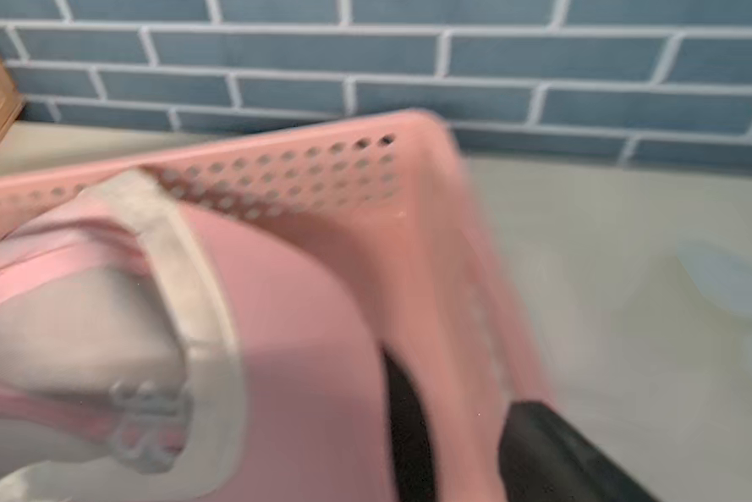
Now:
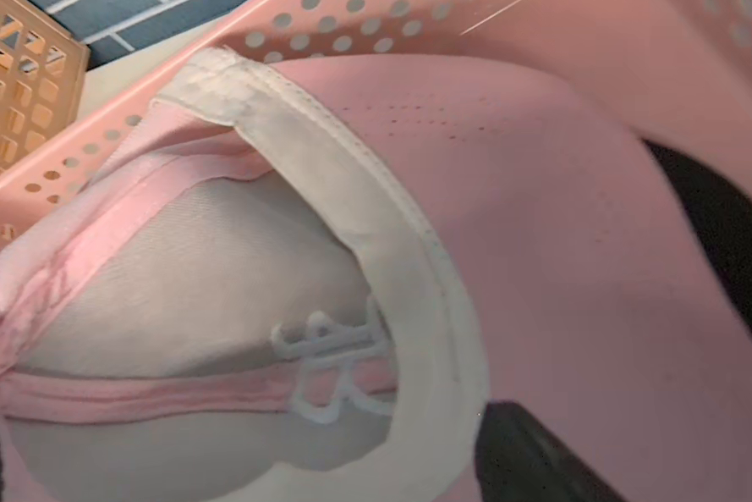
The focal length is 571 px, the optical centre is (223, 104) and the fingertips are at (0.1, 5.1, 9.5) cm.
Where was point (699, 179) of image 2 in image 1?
[401, 382]
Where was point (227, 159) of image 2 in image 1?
[124, 255]
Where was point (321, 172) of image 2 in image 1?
[183, 288]
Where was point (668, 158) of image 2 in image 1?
[390, 364]
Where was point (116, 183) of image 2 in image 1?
[43, 240]
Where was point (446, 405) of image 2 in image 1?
[208, 465]
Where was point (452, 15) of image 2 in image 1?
[301, 214]
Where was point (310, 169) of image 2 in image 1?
[176, 283]
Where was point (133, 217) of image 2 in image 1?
[47, 271]
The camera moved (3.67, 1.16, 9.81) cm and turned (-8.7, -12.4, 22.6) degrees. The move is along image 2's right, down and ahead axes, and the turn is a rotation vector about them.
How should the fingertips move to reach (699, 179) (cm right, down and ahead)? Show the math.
Same point in image 1: (401, 382)
Lens distortion: small, but non-square pixels can throw off triangulation
Depth by eye ≈ 19.6 cm
Right of the camera ≈ 16.3 cm
Down from the camera ≈ 2.4 cm
From the fingertips = (right, down, depth) − fingertips = (16.3, 2.4, 19.6) − (0.1, 5.1, 9.5) = (16.2, -2.7, 10.1) cm
Between the fingers? no
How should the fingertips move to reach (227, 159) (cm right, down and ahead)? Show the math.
Same point in image 1: (124, 255)
Lens distortion: small, but non-square pixels can throw off triangulation
Depth by eye ≈ 20.1 cm
Right of the camera = (x − centre x) × depth / focal length = (227 − 223) × 20.1 / 571 = 0.1 cm
Down from the camera = (y − centre y) × depth / focal length = (159 − 104) × 20.1 / 571 = 1.9 cm
From the fingertips = (right, down, depth) − fingertips = (0.1, 1.9, 20.1) − (0.1, 5.1, 9.5) = (0.0, -3.2, 10.6) cm
Between the fingers? no
